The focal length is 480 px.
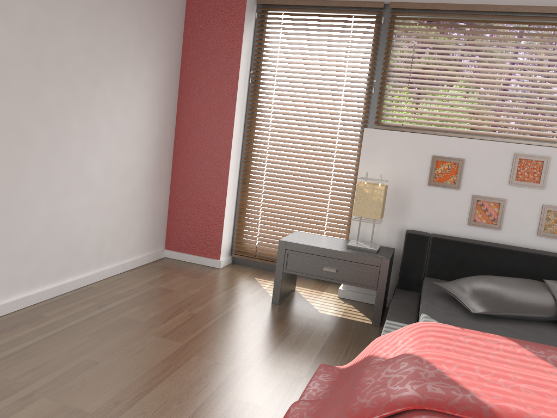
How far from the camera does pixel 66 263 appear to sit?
113 inches

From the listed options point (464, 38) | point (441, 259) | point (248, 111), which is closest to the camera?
point (441, 259)

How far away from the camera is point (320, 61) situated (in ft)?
12.0

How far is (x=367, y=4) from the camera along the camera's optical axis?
3.45 meters

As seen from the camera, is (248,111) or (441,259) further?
(248,111)

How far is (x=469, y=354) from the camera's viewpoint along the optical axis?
71.4 inches

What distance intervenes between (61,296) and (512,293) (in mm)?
2481

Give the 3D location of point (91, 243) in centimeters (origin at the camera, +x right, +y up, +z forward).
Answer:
(-119, -22, 307)

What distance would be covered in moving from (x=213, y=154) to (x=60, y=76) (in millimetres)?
1357

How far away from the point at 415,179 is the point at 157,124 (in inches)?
74.7

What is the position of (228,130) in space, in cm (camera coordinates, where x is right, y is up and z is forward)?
(-38, 60, 369)

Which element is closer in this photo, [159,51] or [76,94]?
[76,94]

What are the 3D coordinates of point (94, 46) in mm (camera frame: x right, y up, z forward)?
(-1077, 952, 2830)

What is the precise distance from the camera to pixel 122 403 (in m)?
1.82

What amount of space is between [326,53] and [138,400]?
278 cm

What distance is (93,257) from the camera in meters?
3.12

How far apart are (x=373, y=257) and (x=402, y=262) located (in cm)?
31

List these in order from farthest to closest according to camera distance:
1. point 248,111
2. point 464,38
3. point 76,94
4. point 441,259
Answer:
point 248,111 → point 464,38 → point 441,259 → point 76,94

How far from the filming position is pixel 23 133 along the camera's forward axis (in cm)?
244

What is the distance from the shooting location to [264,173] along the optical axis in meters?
3.84

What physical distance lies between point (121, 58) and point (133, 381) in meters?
2.03

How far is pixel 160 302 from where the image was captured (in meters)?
2.91

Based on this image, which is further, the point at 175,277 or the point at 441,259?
the point at 175,277
